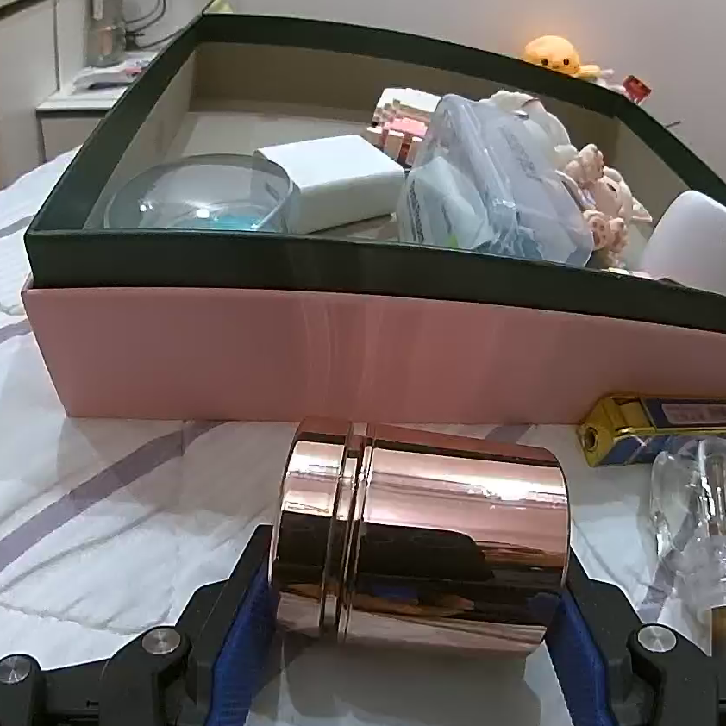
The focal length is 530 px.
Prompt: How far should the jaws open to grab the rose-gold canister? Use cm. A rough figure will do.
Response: 5

